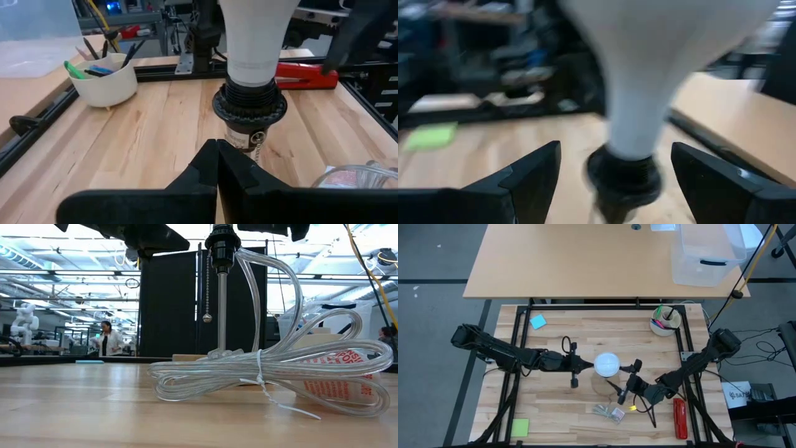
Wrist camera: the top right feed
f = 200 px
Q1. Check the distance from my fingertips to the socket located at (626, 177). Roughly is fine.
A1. 2 centimetres

